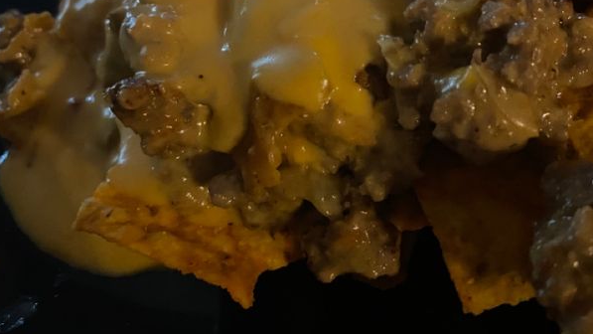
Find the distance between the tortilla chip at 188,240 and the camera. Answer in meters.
0.269 meters
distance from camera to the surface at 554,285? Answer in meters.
0.219 meters
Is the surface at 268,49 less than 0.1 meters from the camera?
nope
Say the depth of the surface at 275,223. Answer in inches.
10.7 inches
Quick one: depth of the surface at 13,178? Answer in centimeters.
30.2 centimeters
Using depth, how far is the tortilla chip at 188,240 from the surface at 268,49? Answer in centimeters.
4.6 centimeters
